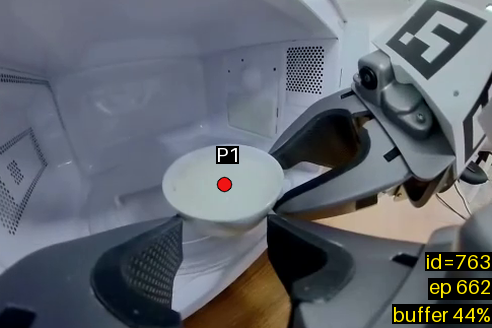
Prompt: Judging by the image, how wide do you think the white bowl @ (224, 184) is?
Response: approximately 8.4 cm

